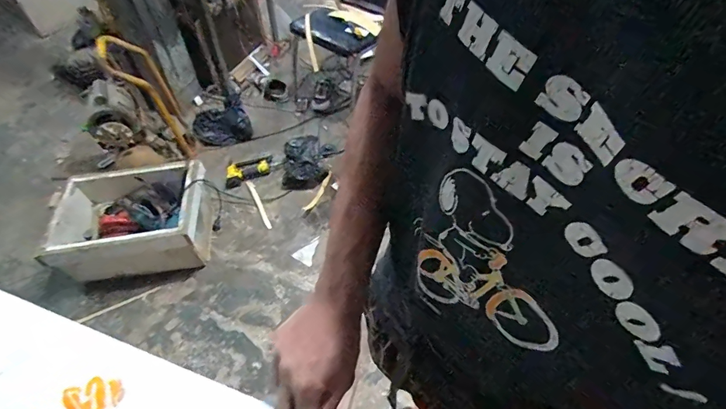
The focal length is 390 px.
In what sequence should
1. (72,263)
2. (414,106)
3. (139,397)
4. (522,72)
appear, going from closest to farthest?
(522,72) → (414,106) → (139,397) → (72,263)

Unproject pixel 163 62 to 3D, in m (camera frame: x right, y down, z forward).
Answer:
(-0.937, -0.664, 1.800)

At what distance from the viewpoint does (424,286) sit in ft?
1.161

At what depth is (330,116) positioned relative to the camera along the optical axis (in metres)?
2.064

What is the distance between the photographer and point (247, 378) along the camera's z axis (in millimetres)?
1260

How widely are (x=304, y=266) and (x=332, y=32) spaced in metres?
1.063

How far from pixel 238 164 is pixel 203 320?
0.778 m

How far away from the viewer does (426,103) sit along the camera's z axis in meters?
0.283

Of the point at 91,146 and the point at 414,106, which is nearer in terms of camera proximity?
the point at 414,106

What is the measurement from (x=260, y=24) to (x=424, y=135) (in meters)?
2.322

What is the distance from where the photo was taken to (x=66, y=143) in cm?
206.1

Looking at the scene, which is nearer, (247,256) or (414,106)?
(414,106)

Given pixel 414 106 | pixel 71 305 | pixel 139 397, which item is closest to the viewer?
pixel 414 106

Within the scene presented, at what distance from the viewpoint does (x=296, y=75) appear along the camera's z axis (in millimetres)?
2234

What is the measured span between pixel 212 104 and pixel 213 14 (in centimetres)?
44.2

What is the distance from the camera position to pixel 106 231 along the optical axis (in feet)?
4.701

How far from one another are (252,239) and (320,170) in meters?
0.453

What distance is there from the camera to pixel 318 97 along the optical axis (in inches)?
84.74

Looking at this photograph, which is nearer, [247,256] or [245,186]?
[247,256]

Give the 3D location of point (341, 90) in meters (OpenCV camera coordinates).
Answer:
(-0.120, -0.630, 2.169)

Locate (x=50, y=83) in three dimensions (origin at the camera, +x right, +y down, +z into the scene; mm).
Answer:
(-1820, -701, 2205)

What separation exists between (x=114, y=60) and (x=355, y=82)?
3.508 feet

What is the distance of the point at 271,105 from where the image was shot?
7.043ft
